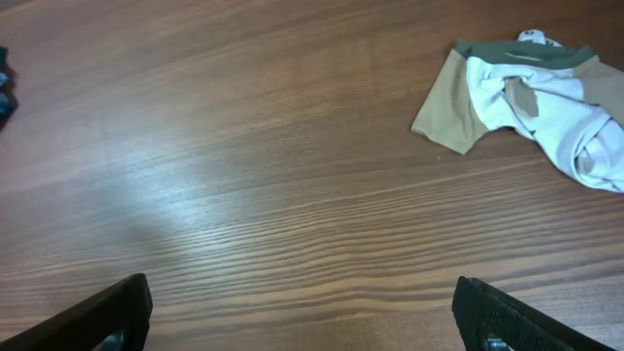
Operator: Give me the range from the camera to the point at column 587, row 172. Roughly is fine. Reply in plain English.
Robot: The estimated depth of the point at column 587, row 172 from the camera is 35 centimeters.
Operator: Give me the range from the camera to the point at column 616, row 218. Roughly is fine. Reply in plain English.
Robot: The estimated depth of the point at column 616, row 218 from the camera is 35 centimeters.
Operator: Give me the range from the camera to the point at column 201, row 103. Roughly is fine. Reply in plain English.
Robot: The estimated depth of the point at column 201, row 103 from the camera is 49 centimeters.
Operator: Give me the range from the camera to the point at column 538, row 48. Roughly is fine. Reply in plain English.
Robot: The estimated depth of the point at column 538, row 48 from the camera is 39 centimeters.
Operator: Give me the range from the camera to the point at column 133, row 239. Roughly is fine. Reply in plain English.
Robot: The estimated depth of the point at column 133, row 239 from the camera is 47 centimeters.
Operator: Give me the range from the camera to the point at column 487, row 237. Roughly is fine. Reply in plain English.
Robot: The estimated depth of the point at column 487, row 237 from the camera is 37 centimeters.
